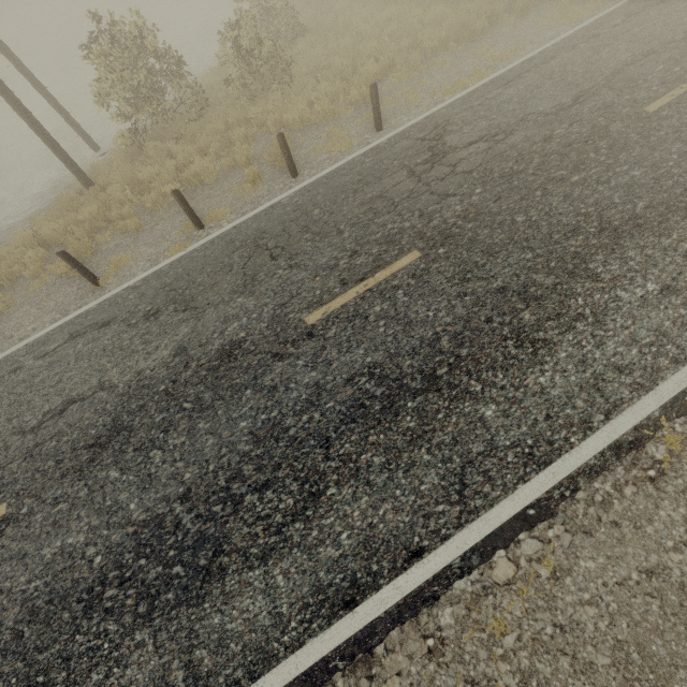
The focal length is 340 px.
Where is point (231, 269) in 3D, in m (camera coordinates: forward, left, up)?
(6.74, 2.20, 1.44)

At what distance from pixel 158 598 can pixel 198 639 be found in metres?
0.68

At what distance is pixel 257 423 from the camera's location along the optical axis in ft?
15.9

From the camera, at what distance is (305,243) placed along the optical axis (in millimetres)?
6629

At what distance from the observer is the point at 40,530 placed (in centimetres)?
473

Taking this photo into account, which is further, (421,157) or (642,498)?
(421,157)

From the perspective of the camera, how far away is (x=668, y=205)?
521cm

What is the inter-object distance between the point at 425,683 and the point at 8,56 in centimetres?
1641

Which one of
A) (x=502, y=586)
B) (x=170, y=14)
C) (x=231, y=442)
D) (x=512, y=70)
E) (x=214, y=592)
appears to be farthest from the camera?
(x=170, y=14)

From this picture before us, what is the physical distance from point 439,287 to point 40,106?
2488cm

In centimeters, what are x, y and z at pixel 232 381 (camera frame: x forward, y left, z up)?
(529, 171, -59)

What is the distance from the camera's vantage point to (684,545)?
340 cm

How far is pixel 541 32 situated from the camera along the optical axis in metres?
9.34

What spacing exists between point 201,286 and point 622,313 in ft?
22.4

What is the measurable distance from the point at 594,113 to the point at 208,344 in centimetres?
847

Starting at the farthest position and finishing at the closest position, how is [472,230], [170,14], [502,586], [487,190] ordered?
1. [170,14]
2. [487,190]
3. [472,230]
4. [502,586]

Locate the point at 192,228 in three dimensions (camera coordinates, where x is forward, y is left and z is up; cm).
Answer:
(815, 358, 274)

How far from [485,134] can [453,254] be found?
3.45 meters

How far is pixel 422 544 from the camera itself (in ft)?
12.3

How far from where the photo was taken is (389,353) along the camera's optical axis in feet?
16.2

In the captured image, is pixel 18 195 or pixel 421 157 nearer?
pixel 421 157

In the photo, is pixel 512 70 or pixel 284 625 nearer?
pixel 284 625

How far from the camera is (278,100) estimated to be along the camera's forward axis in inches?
412
